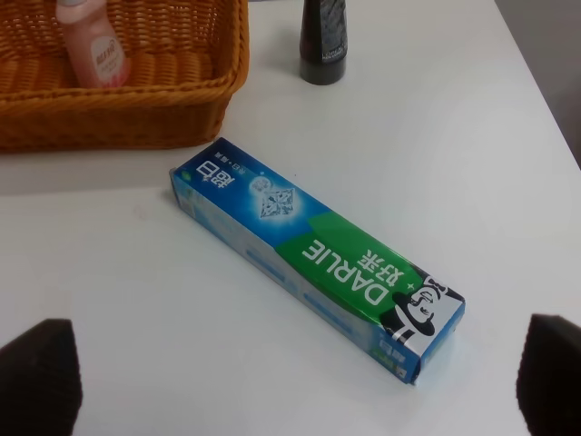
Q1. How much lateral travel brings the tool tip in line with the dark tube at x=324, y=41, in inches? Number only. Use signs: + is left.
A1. -1.2

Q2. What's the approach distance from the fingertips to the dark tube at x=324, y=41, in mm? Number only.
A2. 441

